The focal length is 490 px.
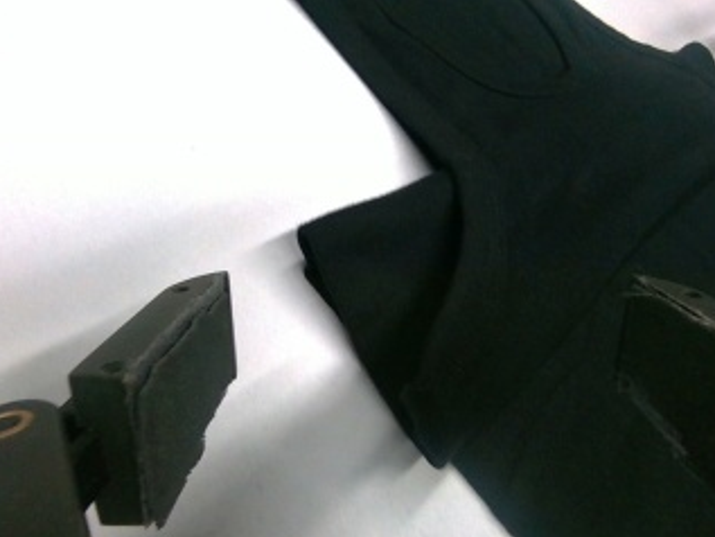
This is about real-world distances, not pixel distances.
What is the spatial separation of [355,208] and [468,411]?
0.074 meters

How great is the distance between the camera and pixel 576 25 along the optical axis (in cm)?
30.2

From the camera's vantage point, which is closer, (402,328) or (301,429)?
(301,429)

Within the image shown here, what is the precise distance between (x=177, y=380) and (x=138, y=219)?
0.256 ft

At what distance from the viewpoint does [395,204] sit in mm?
171

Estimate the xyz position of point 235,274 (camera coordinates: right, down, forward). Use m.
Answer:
(-0.034, 0.002, 0.142)

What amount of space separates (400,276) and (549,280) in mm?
61

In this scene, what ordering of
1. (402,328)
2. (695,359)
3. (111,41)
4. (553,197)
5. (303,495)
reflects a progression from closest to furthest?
1. (695,359)
2. (303,495)
3. (402,328)
4. (111,41)
5. (553,197)

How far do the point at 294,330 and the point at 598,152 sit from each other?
0.182 metres

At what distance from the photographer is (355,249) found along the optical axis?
157mm

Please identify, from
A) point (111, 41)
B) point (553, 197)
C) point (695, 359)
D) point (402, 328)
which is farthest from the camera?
point (553, 197)

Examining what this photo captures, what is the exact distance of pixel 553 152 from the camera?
0.221 m

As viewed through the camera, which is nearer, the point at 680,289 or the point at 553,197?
the point at 680,289

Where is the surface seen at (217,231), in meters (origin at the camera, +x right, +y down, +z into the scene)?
(-0.041, -0.011, 0.147)

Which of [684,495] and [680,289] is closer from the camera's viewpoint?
[680,289]

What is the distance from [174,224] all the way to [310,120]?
0.067 m

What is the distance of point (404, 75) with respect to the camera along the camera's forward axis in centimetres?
21.1

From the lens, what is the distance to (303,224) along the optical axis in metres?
0.153

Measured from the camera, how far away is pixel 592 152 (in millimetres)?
232

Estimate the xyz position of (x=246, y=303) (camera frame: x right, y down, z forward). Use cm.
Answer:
(-3.1, 1.0, 13.9)

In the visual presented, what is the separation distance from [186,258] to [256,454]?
0.186 ft

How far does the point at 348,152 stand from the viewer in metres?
0.181

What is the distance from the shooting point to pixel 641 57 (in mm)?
310
